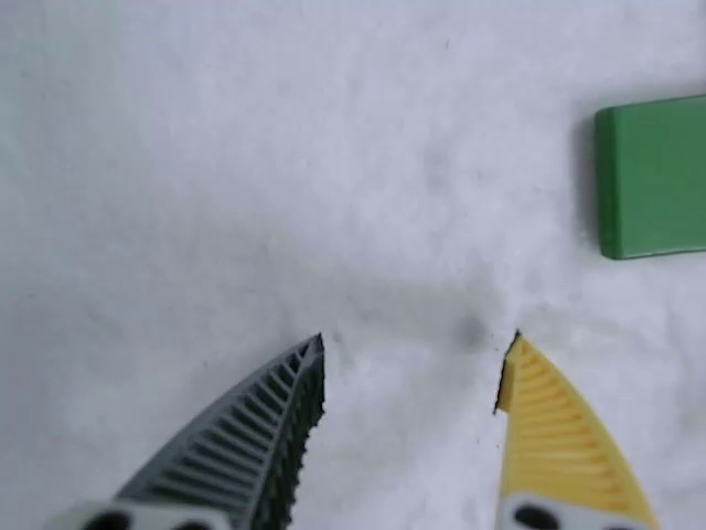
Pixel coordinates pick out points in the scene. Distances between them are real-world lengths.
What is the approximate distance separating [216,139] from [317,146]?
1.00 inches

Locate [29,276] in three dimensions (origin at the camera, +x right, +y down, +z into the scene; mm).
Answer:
(-87, 3, 135)

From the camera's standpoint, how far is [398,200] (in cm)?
12.7

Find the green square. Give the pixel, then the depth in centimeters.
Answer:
(653,178), 11.4 centimeters

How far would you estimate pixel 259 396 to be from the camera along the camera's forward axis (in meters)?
0.10

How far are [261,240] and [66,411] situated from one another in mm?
75

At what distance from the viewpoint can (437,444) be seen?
0.454 feet

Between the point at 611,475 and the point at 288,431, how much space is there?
58 mm

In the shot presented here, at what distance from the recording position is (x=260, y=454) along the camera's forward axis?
89 millimetres

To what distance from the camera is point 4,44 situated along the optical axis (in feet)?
0.41

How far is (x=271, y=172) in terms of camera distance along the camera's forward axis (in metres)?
0.13

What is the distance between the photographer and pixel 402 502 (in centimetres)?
14.2

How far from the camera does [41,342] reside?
0.452 feet

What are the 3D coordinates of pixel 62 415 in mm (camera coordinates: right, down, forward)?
(-82, 42, 141)
